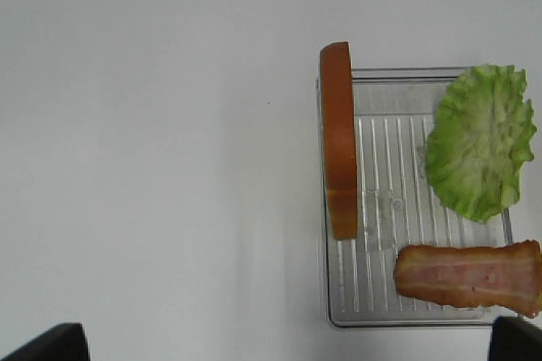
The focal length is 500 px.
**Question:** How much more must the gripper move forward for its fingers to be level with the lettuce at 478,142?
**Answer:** The lettuce at 478,142: 28.3 centimetres.

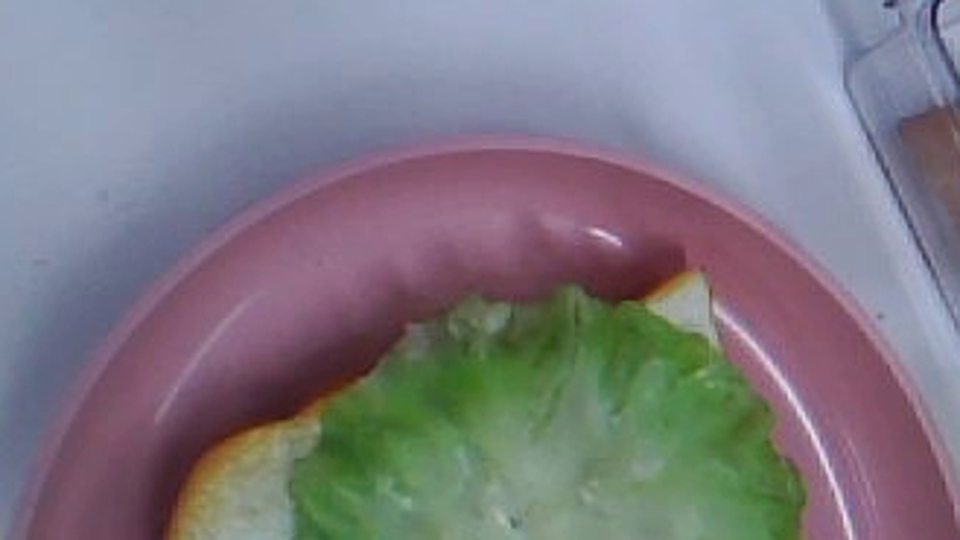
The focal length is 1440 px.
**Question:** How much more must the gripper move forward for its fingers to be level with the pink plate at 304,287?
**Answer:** The pink plate at 304,287: 18.0 centimetres.

